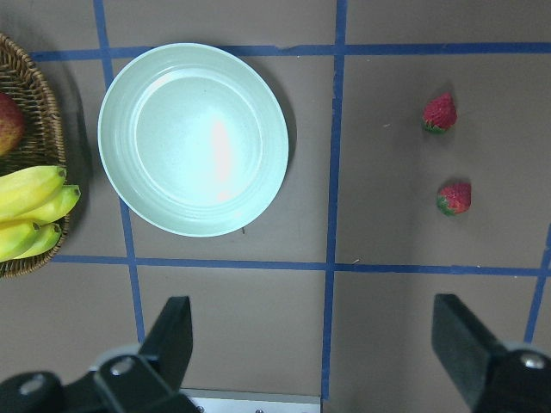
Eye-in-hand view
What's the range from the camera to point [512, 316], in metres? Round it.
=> 0.47 metres.
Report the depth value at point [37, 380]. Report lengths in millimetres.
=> 93 millimetres.
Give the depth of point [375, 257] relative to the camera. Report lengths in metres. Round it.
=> 0.46 metres.
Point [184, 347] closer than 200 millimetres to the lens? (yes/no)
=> Yes.
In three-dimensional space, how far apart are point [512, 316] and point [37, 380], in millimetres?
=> 505 millimetres.
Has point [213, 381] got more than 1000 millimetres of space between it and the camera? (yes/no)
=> No.
